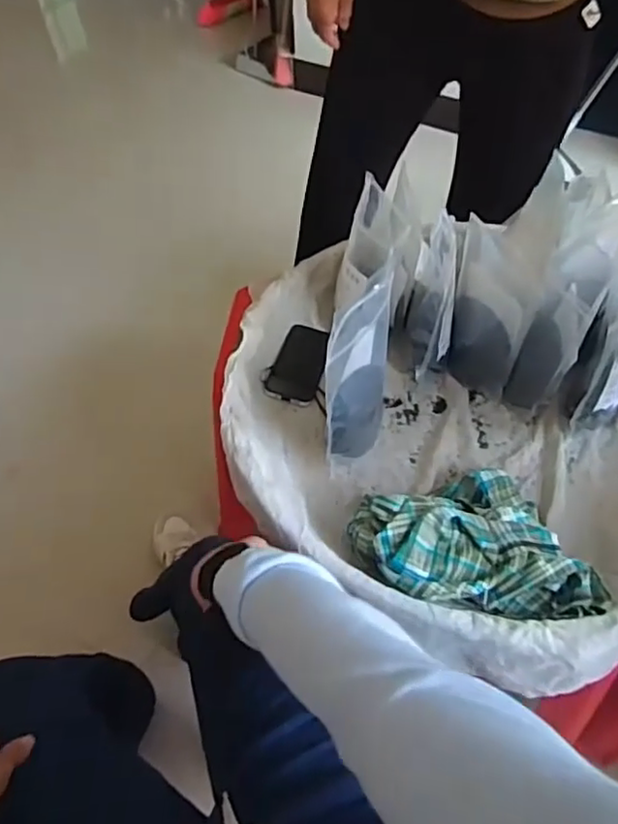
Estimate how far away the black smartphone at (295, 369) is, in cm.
96.9
